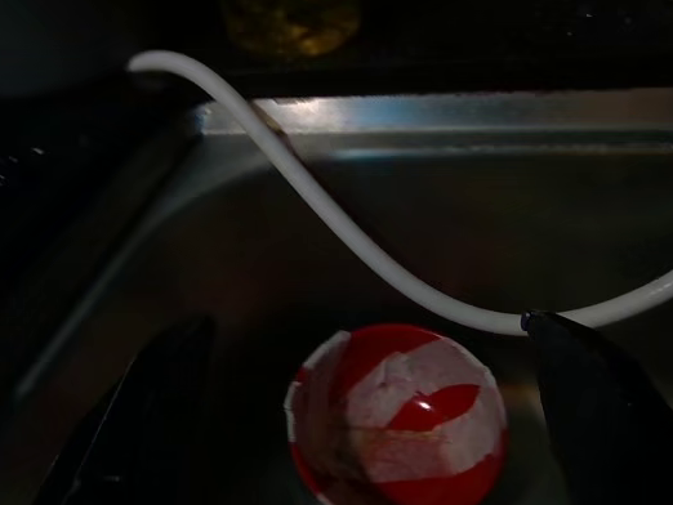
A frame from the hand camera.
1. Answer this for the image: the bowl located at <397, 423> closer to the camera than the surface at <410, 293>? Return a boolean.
false
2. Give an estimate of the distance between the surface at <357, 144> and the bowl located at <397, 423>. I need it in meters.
roughly 0.181 meters
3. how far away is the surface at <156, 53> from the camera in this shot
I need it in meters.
roughly 0.277 meters
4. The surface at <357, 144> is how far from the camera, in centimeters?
roughly 25.4 centimeters
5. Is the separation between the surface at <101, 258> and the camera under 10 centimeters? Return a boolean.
false
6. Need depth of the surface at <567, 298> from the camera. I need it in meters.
roughly 0.276 meters
